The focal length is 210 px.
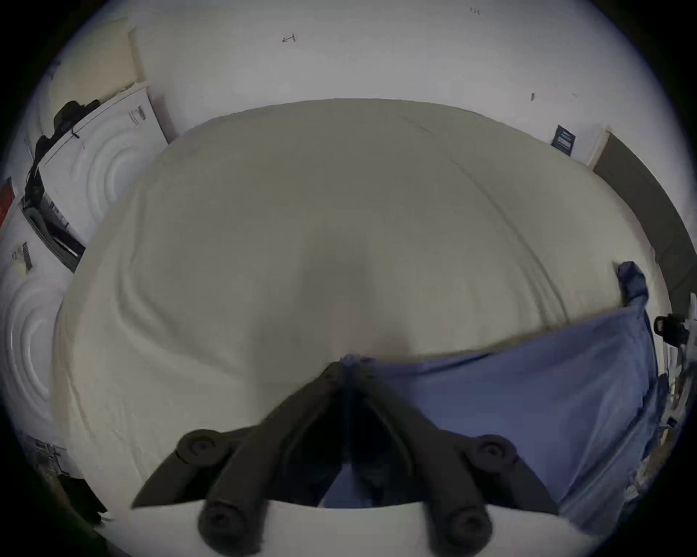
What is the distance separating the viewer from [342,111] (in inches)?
15.68

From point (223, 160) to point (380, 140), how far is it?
0.272 metres

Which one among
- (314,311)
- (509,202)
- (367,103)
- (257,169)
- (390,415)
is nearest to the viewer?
(390,415)

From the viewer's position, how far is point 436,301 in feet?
0.457

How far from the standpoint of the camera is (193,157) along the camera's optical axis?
322 mm

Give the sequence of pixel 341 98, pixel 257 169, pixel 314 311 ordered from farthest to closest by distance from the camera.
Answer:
1. pixel 341 98
2. pixel 257 169
3. pixel 314 311

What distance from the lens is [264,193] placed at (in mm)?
210

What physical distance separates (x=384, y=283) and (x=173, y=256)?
220 mm

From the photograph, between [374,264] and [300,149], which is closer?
[374,264]

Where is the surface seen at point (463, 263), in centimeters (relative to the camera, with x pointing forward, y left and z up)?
(15.5, -9.5, 1.4)

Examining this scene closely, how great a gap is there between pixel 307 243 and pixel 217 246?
9.2cm

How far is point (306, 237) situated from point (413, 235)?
0.092 meters

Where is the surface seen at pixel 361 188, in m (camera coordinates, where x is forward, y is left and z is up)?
(0.206, -0.013, 0.097)

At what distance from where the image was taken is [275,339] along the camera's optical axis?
0.424ft

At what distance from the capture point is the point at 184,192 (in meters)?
0.239

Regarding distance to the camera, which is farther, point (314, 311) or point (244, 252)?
point (244, 252)

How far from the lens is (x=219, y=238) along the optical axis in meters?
0.177

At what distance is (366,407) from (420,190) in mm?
211

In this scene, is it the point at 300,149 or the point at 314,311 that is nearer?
the point at 314,311

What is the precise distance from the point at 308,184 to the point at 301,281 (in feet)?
0.418

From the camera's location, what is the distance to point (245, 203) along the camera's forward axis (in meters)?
0.203

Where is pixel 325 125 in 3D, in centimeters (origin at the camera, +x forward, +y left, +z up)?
(33.3, 4.6, 30.6)

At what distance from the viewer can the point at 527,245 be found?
6.50 inches
